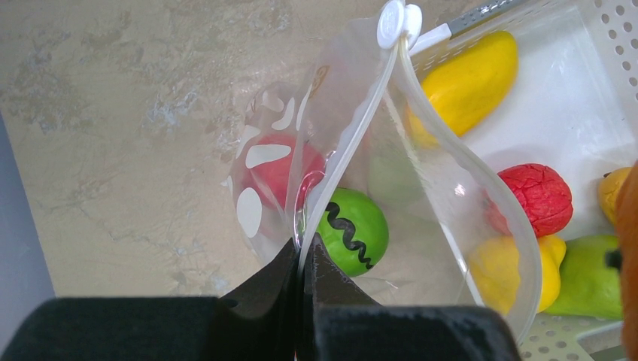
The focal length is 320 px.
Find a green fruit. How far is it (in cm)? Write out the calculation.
Position in the image: (590, 281)
Opposite edges: (583, 315), (588, 236)
Span in the image = √((588 - 583)² + (315 - 236)²) = 79 px
Real span ≈ 6.8 cm
Distance = focal length · real span / span in the image = 320 · 6.8 / 79 = 27.5 cm
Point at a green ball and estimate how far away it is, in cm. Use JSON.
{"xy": [353, 225], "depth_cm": 27.0}
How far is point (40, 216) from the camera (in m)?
0.412
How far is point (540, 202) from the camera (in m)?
0.259
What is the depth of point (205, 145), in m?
0.368
